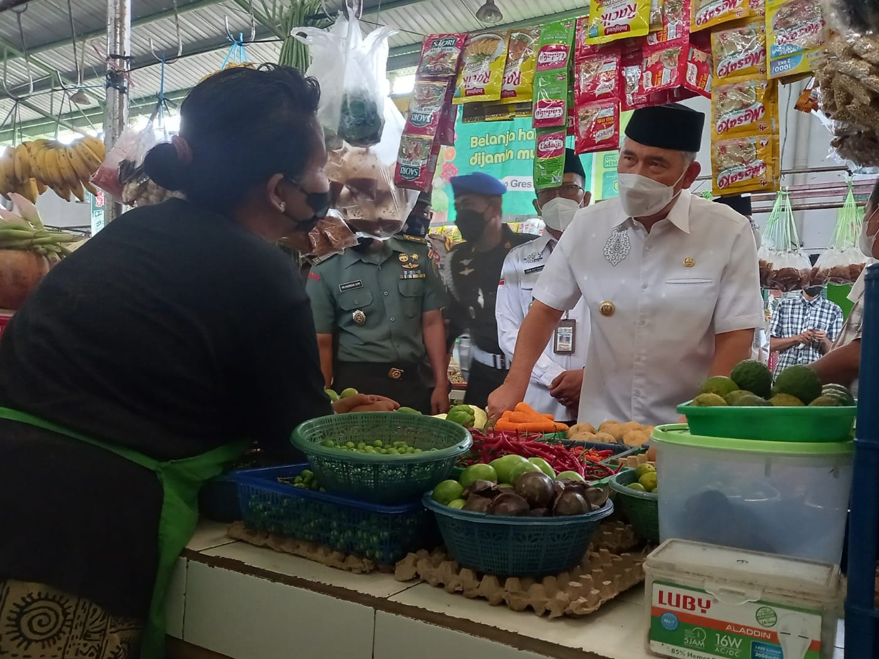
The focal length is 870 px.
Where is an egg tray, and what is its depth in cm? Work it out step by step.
Location: (533, 591)
Edge pixels: (394, 575), (641, 581)
Apparent size = sqrt((641 - 394)^2 + (581 - 575)^2) = 247 px
Actual size: about 31.6 cm
Depth = focal length * actual size / apparent size = 870 * 31.6 / 247 = 111.3 cm
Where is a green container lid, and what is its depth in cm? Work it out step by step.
Location: (750, 446)
Edge pixels: (651, 436), (852, 451)
Apparent size = sqrt((852 - 651)^2 + (451 - 436)^2) = 202 px
Actual size: about 23.2 cm
Depth = focal length * actual size / apparent size = 870 * 23.2 / 202 = 99.9 cm
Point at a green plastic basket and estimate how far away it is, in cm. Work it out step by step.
Location: (382, 466)
Edge pixels: (294, 444), (469, 449)
Apparent size = sqrt((469 - 294)^2 + (449 - 444)^2) = 175 px
Actual size: about 24.7 cm
Depth = focal length * actual size / apparent size = 870 * 24.7 / 175 = 122.8 cm
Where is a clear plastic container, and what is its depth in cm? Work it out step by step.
Location: (755, 493)
Edge pixels: (658, 479), (847, 509)
Apparent size = sqrt((847 - 658)^2 + (509 - 479)^2) = 191 px
Actual size: about 22.2 cm
Depth = focal length * actual size / apparent size = 870 * 22.2 / 191 = 101.1 cm
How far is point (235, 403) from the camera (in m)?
1.358
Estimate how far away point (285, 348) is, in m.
1.318
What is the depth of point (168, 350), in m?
1.247
